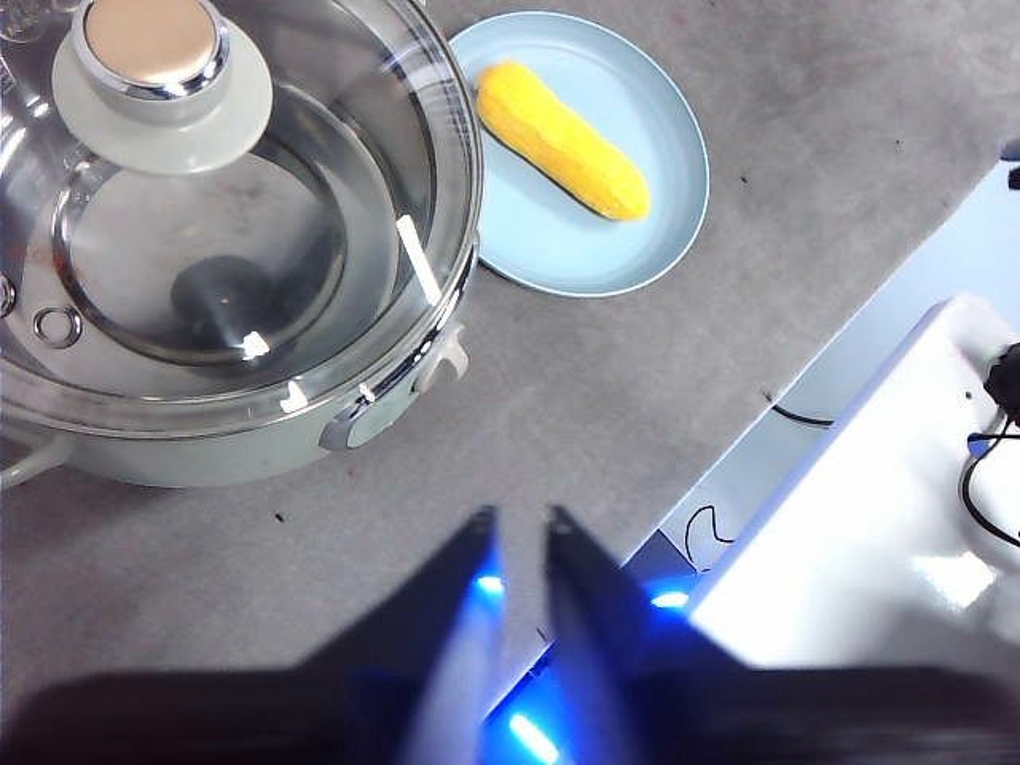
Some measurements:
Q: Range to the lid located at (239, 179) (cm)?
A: It's about 36.5 centimetres away.
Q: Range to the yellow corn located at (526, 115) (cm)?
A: It's about 45.1 centimetres away.
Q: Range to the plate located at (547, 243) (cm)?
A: It's about 46.4 centimetres away.
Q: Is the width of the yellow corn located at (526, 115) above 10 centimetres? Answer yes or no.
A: no
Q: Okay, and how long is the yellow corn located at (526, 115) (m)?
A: Looks like 0.135 metres.
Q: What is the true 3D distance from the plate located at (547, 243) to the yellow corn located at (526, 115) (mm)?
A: The distance is about 79 millimetres.
